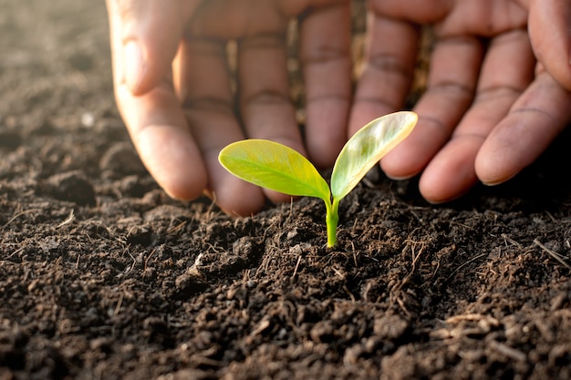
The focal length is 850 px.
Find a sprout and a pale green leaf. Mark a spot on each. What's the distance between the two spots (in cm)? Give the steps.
Sprout: pixel (306, 175), depth: about 27.4 cm
Pale green leaf: pixel (274, 168), depth: about 27.2 cm
Offset in the image plane: about 1.1 cm
Depth offset = 27.4 - 27.2 = 0.2 cm
Total distance = sqrt(offset in the image plane^2 + depth offset^2) = sqrt(1.1^2 + 0.2^2) = 1.1 cm
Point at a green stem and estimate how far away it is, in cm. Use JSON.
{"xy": [332, 221], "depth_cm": 27.7}
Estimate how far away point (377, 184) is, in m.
0.322
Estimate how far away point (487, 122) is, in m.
0.324
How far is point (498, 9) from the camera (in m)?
0.354
